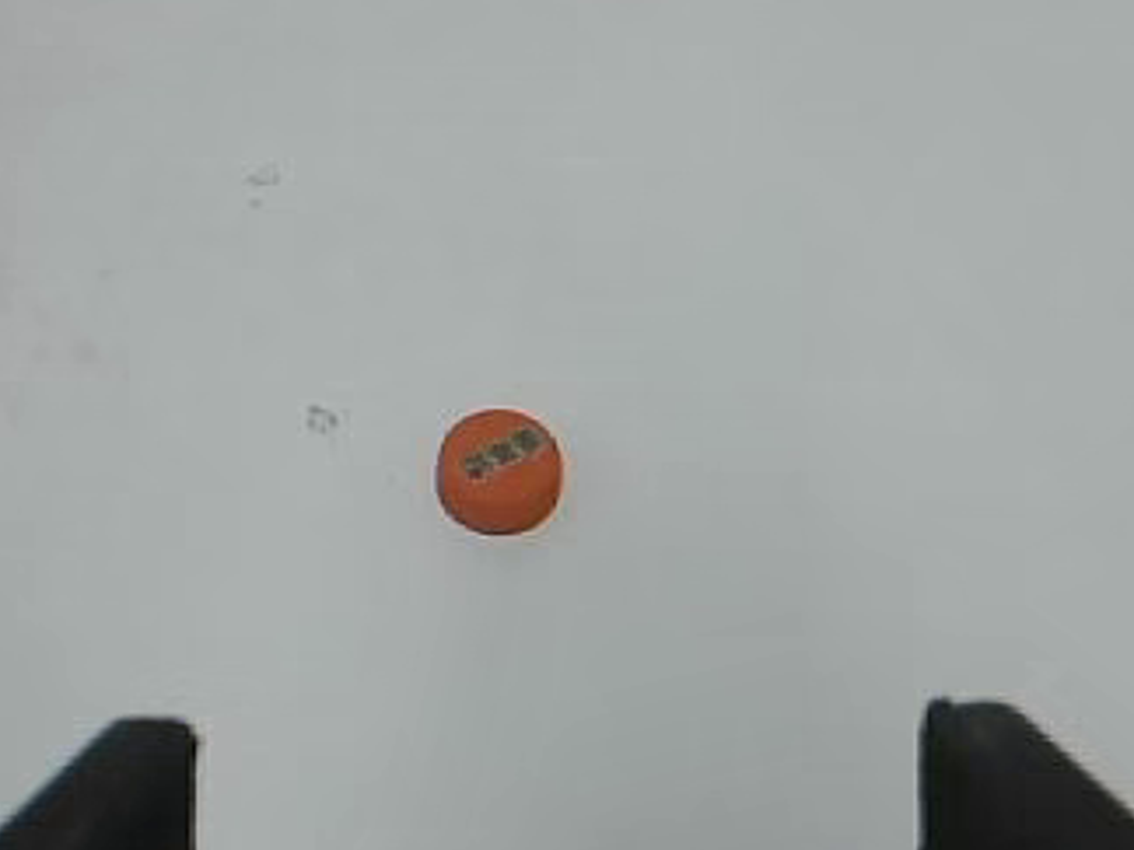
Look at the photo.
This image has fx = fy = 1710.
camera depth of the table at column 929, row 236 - 0.47 metres
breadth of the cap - 0.03 metres
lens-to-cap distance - 0.39 metres
